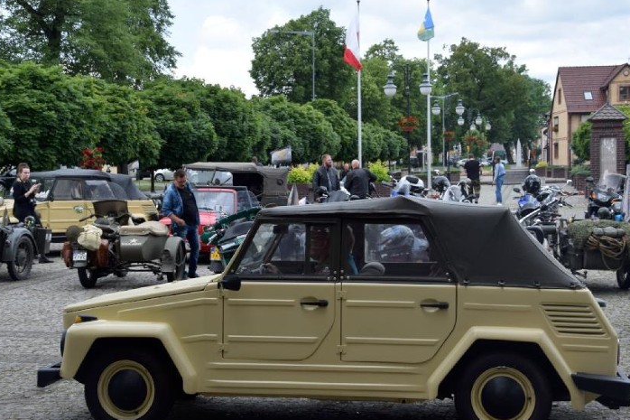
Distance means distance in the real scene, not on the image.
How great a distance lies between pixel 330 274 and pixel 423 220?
727 mm

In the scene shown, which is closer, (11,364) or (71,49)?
(11,364)

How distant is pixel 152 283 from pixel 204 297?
1071 cm

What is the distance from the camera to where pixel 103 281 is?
18.2 meters

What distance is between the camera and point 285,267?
7277 millimetres

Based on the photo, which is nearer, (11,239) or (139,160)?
(11,239)

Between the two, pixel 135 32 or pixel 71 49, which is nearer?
pixel 71 49

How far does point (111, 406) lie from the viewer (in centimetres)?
728

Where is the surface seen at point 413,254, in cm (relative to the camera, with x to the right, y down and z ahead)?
(66, 30, 722)

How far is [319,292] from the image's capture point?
7.13m

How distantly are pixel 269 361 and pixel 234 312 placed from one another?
401 mm

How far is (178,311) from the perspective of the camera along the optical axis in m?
7.23

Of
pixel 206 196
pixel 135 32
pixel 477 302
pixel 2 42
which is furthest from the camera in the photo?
pixel 135 32

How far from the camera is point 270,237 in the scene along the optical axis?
7422 millimetres

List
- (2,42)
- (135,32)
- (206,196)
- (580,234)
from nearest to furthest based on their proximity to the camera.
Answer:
(580,234) < (206,196) < (2,42) < (135,32)

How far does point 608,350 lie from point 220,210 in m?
15.8

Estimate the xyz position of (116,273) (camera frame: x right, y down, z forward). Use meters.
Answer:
(-3.10, 0.99, 16.91)

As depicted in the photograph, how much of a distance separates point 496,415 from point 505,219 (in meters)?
1.34

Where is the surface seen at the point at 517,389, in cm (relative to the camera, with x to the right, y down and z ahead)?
(130, 115, 689)

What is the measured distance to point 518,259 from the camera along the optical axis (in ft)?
23.3

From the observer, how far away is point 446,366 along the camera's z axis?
6896 millimetres

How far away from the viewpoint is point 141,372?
23.8ft

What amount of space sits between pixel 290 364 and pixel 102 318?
1.34m
